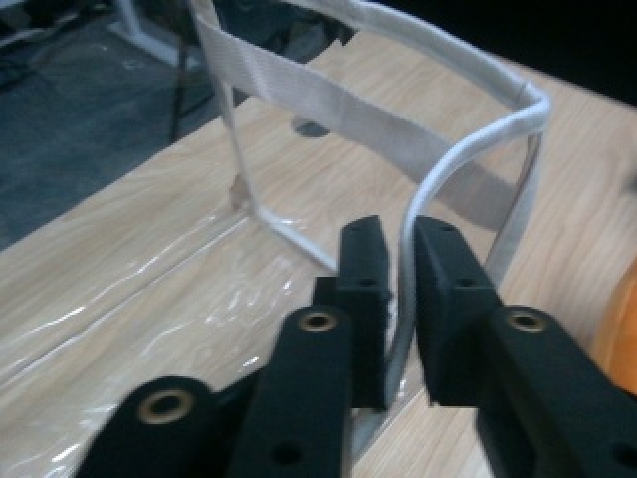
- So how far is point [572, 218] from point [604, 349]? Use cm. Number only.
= 16.9
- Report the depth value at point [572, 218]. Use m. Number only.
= 0.362
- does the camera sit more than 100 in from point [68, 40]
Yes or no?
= no
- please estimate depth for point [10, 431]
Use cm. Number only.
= 27.6
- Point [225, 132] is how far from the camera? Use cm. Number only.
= 44.7
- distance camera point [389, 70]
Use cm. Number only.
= 51.3
